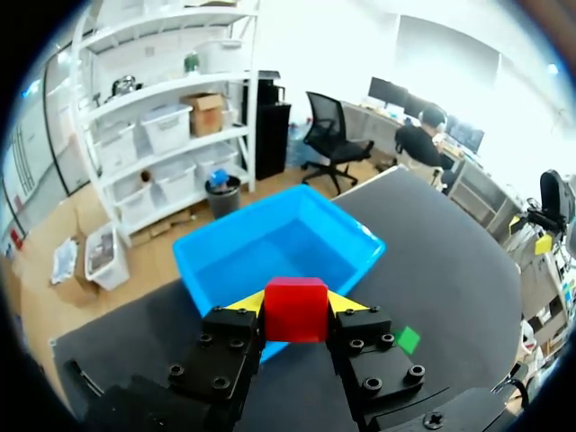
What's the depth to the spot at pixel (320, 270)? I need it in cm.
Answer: Looks like 28.0 centimetres.
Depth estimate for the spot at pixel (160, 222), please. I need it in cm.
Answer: Maybe 114.2 centimetres.
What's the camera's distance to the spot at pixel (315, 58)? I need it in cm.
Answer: About 161.5 centimetres from the camera.
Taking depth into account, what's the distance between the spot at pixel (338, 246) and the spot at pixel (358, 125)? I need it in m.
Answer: Straight line: 3.145 metres.
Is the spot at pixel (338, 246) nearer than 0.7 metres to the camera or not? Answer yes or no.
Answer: yes
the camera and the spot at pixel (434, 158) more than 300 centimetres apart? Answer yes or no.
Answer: no
